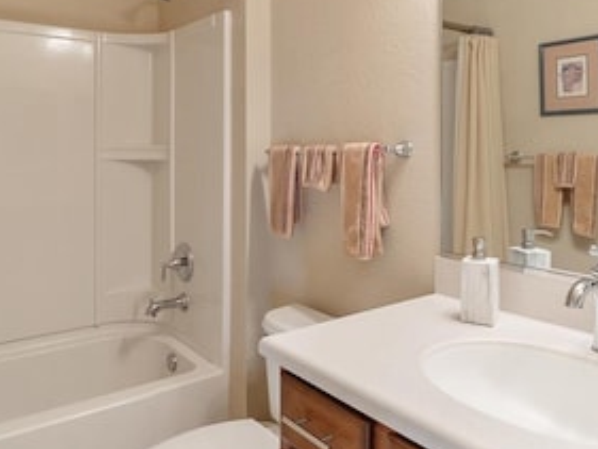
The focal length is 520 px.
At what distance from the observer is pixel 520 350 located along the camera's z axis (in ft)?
3.49

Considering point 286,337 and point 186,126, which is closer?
point 286,337

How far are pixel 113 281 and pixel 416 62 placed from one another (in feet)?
5.81

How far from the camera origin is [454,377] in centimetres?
104

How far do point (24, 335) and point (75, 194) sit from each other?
0.62 m

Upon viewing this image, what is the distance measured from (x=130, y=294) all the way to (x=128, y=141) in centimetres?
73

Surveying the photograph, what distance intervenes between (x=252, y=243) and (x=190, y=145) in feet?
1.79

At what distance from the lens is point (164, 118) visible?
2.38 m

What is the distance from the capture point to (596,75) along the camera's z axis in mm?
1051

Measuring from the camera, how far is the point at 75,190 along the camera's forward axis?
2.34m

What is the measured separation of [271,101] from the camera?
6.31ft

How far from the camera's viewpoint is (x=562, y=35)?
1090 mm

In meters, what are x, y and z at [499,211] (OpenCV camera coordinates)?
(0.48, -0.04, 1.26)

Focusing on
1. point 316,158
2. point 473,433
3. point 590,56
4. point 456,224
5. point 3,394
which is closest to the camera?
point 473,433

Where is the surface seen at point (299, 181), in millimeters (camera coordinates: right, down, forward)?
(-2, -157, 1742)

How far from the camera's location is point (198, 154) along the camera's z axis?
2141mm

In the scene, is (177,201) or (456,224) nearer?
(456,224)

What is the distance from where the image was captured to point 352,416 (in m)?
0.92

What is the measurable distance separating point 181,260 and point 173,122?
625 millimetres

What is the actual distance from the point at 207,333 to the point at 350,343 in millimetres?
1214

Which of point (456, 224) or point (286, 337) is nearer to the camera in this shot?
point (286, 337)

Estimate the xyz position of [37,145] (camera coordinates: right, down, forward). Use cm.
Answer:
(-115, -36, 221)

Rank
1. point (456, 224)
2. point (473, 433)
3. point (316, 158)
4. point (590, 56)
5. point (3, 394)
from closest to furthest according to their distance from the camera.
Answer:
point (473, 433) → point (590, 56) → point (456, 224) → point (316, 158) → point (3, 394)
